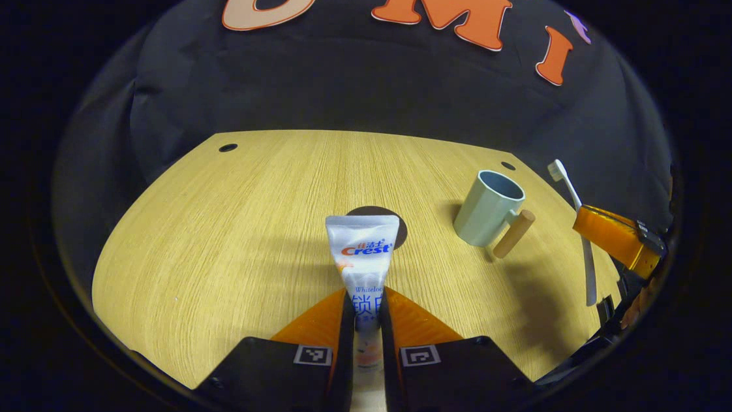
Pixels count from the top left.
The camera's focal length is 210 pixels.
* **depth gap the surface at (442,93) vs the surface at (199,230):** 0.19 metres
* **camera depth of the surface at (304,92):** 0.43 metres
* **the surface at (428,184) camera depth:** 0.42 metres
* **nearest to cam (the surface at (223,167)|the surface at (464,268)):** the surface at (464,268)
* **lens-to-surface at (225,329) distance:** 0.16 metres
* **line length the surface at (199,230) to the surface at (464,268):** 0.42 metres
